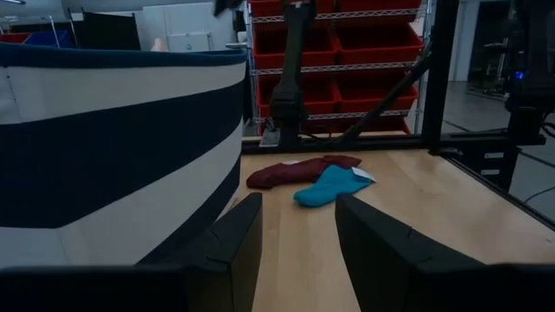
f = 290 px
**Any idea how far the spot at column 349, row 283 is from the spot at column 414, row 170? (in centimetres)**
38.6 centimeters

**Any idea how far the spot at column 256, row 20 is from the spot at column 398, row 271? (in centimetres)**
208.4 centimeters

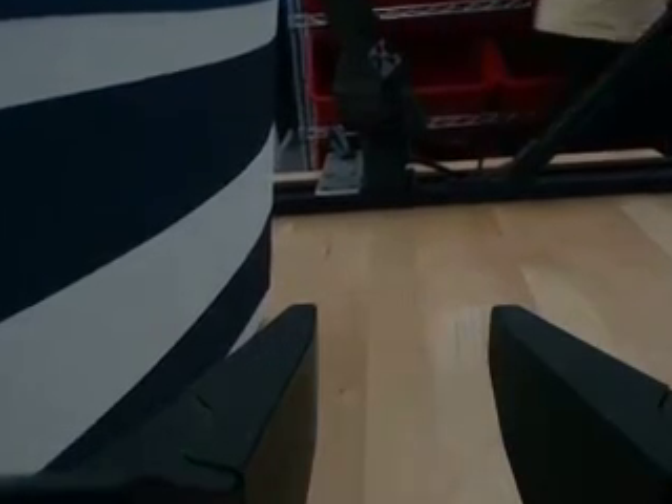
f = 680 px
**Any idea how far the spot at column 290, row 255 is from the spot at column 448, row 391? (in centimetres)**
27.9 centimeters

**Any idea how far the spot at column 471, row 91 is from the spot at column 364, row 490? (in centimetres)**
177.3 centimeters

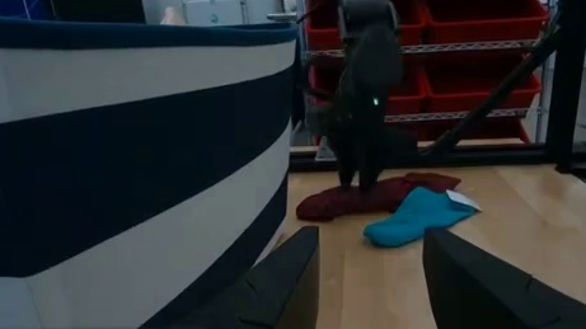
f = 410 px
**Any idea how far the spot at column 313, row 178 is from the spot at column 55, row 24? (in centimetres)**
59.3 centimeters

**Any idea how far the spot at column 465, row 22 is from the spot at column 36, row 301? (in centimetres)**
202.4 centimeters

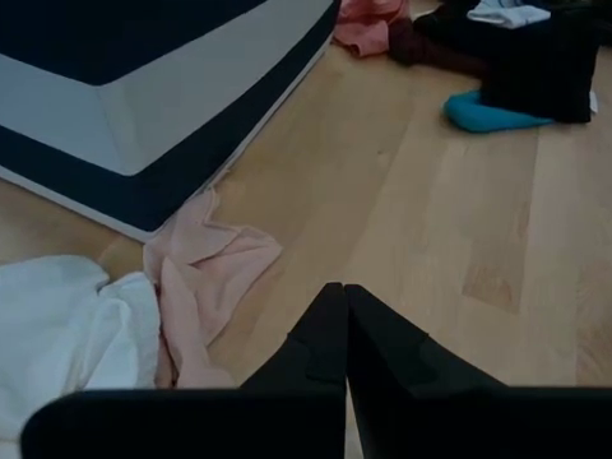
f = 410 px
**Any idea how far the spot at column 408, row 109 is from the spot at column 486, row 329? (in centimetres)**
25.2 centimeters

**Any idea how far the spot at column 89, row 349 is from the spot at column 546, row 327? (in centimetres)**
30.3 centimeters

